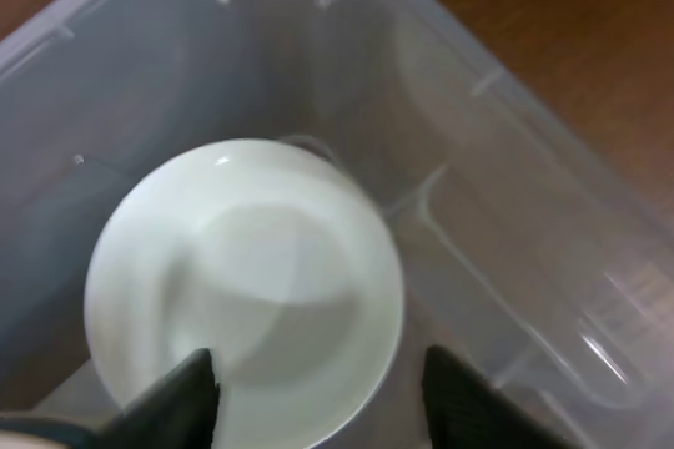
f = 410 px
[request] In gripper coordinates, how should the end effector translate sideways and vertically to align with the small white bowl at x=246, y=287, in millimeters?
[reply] left by 38 millimeters and down by 42 millimeters
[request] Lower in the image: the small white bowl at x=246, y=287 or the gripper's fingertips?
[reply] the gripper's fingertips
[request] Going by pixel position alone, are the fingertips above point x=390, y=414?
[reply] yes
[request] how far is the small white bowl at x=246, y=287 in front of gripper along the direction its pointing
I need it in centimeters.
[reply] approx. 9.4 centimeters
